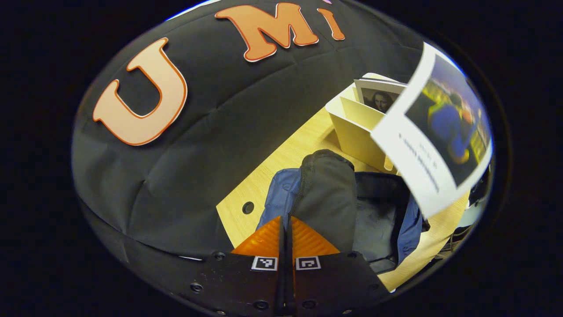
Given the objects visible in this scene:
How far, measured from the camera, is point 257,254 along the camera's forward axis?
2.91 inches

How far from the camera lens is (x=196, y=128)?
13.55 inches

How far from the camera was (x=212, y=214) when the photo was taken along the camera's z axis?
0.557 m

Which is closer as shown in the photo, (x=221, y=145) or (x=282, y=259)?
(x=282, y=259)

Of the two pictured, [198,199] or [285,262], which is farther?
[198,199]

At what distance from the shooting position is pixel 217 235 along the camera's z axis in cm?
54.3

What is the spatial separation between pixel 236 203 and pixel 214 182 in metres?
0.137

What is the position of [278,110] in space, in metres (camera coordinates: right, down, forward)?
(-0.009, -0.216, 0.497)

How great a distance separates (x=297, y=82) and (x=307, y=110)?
0.554ft

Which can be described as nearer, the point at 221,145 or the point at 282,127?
the point at 221,145

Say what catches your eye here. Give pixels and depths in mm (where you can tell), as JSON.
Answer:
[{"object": "wooden table", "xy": [269, 174]}, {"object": "cream bookshelf", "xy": [352, 127], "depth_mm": 313}, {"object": "blue schoolbag", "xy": [278, 193], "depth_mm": 357}]

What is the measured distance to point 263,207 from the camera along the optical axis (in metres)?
0.490

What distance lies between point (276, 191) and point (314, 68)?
0.562m

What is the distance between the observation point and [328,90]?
0.592 m

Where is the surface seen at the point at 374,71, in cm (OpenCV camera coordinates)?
(68.3, -74.1, 63.0)

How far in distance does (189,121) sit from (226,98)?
0.422 feet

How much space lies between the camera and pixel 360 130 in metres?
0.294

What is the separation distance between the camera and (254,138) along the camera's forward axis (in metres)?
0.514
